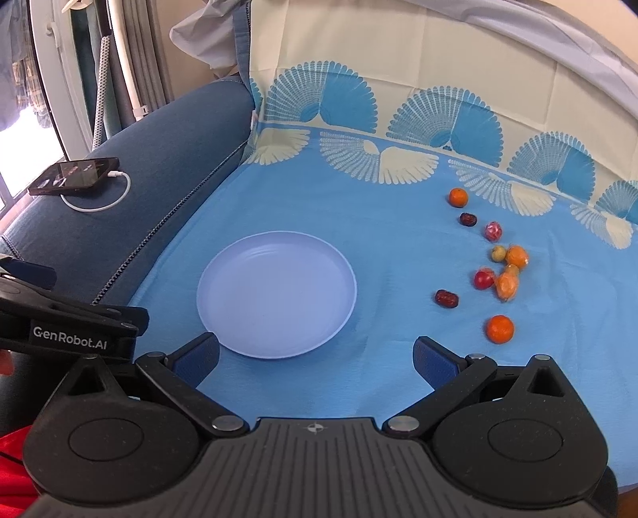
Depth order question: does point 308,322 come after point 309,102 going away from the camera?
Answer: No
How far is point 360,403 from me, looking through this camera? Reply in plain English.
Answer: Approximately 29.1 centimeters.
How far does point 84,158 sit from point 309,102? Reply in plain English.
Answer: I get 50.1 centimeters.
For this photo, is point 388,97 or point 389,290 closer to the camera? Reply in plain English.
Answer: Point 389,290, by the look of it.
Is it more than 60 centimeters from the camera to point 389,267?
Answer: No
Find the depth of point 84,158. Reply in plain English.
Answer: The camera is 36.7 centimeters from point 84,158.
